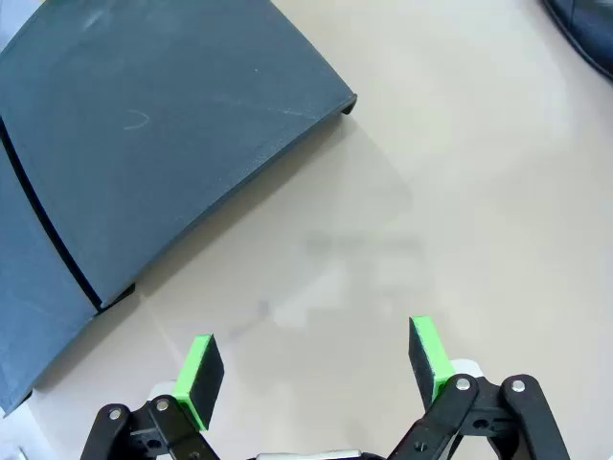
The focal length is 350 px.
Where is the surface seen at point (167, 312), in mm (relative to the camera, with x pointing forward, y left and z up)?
(264, 114, -63)

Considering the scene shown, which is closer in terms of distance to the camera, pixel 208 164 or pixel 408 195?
pixel 208 164

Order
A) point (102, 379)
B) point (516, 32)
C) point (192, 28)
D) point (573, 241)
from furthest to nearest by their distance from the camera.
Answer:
point (102, 379)
point (516, 32)
point (573, 241)
point (192, 28)

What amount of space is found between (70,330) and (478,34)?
0.41 meters

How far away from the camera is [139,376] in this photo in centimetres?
26.3

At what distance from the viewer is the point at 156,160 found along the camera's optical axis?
0.650ft

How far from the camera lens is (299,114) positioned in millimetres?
194

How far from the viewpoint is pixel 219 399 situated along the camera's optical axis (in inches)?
9.83

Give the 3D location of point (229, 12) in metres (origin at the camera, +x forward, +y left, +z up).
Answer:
(0.187, 0.050, 0.142)

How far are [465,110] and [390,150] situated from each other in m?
0.07

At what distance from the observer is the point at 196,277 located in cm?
26.2

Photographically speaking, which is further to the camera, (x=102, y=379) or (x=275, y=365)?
(x=102, y=379)

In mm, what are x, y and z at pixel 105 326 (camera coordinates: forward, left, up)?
(273, 183, -83)

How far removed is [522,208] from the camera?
0.743ft

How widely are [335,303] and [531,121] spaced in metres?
0.21

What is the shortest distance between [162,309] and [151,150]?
133 millimetres

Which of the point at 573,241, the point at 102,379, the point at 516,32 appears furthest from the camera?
the point at 102,379

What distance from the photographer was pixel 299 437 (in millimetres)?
237

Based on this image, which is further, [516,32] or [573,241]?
[516,32]

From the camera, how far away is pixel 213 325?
10.09 inches

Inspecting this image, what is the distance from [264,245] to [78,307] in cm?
14.7

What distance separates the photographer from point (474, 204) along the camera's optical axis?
0.23m

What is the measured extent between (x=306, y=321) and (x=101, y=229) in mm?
156
